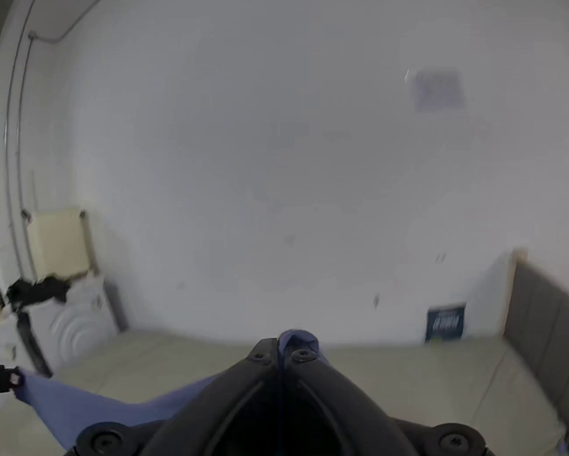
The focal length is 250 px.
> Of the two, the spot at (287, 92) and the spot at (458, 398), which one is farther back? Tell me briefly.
Looks like the spot at (287, 92).
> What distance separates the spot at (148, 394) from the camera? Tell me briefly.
Roughly 73.7 cm from the viewpoint.
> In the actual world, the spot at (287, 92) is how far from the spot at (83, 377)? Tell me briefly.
157.8 cm
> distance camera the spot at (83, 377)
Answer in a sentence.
It's about 77.7 cm away.
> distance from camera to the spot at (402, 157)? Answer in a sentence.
Its depth is about 85.0 cm.
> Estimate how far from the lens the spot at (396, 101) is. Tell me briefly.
81.6 cm or so.
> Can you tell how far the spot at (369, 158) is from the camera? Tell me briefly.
Roughly 88.8 cm.
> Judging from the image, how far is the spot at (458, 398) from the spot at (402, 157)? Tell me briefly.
Around 84.8 cm, point to point.
